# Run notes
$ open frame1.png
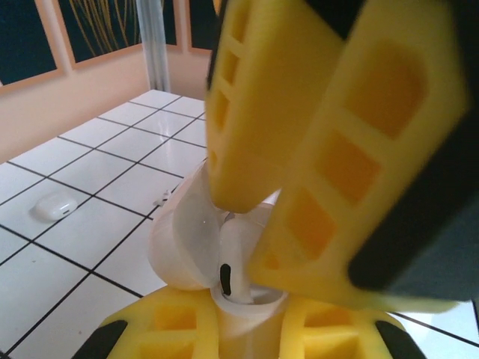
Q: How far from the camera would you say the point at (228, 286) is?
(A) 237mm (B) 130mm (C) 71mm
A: (C) 71mm
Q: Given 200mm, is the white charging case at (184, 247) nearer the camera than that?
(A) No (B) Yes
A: (B) Yes
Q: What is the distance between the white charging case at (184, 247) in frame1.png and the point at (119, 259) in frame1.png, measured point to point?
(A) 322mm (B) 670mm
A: (A) 322mm
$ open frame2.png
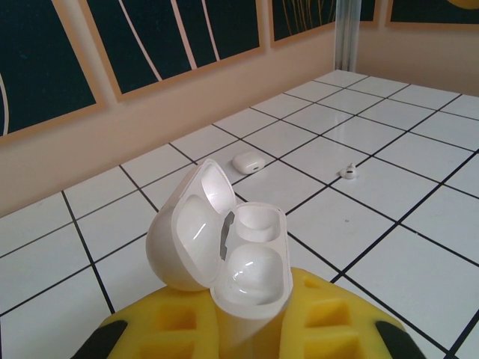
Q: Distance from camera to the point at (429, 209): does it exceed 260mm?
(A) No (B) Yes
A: (B) Yes
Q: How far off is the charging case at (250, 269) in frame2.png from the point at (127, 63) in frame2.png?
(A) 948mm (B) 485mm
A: (B) 485mm
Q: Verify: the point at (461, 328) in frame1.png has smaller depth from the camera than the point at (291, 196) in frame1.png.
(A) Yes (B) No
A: (B) No
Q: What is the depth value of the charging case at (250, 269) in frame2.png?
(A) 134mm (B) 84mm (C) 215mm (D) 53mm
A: (B) 84mm
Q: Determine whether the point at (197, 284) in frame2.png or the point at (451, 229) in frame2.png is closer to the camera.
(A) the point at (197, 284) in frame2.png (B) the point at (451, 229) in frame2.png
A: (A) the point at (197, 284) in frame2.png
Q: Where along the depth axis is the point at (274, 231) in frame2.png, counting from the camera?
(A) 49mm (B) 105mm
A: (B) 105mm
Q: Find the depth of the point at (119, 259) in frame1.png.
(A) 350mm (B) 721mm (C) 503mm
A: (A) 350mm
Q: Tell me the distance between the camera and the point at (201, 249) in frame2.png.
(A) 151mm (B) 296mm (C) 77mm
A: (C) 77mm
